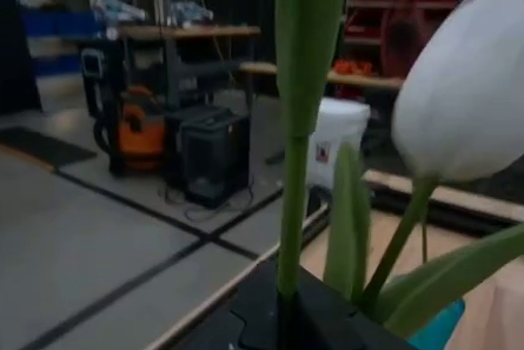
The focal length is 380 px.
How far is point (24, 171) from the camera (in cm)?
301.1
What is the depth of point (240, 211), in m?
2.49
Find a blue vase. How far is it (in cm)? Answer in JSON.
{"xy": [429, 339], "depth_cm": 36.3}
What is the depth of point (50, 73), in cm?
481.3
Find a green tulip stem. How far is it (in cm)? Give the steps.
Location: (296, 166)
Edges: (287, 303), (297, 137)
Size in the image = √((297 − 287)² + (303 − 137)²) = 166 px
True size ≈ 3.7 cm
Depth = focal length × true size / size in the image = 380 × 3.7 / 166 = 8.5 cm
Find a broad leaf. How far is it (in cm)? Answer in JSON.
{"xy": [424, 292], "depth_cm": 10.3}
